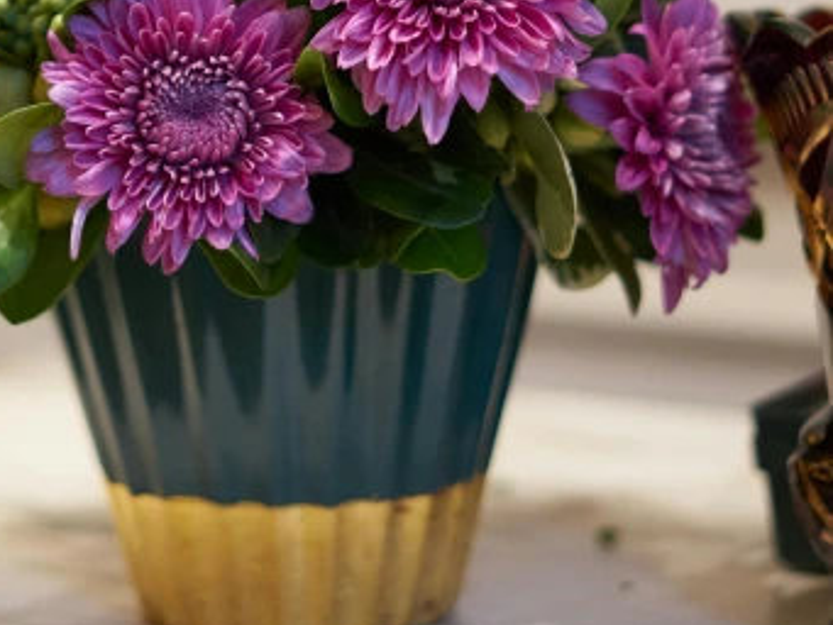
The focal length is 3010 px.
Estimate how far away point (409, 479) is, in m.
0.743
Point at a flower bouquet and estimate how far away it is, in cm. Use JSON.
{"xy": [282, 74], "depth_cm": 67.9}
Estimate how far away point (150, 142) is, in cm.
67.6
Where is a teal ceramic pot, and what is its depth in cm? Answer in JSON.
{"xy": [299, 435], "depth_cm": 73.4}
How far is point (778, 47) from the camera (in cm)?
71.8
